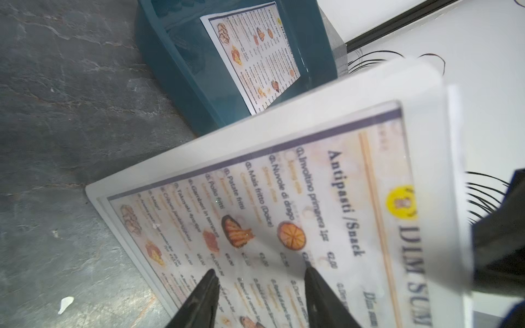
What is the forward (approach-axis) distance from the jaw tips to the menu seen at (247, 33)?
Around 11.5 inches
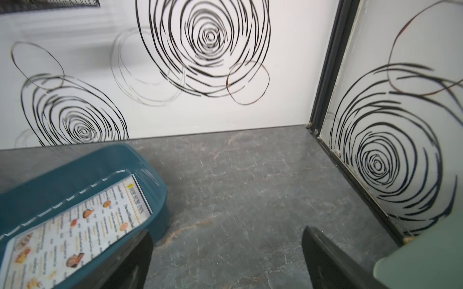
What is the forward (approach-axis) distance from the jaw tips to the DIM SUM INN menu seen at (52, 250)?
Around 3.7 inches
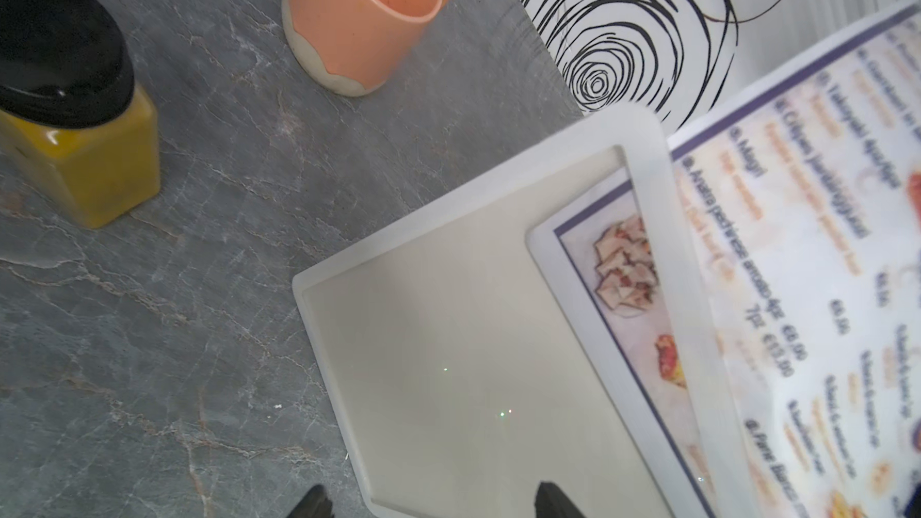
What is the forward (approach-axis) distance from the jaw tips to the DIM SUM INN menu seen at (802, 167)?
Around 1.9 inches
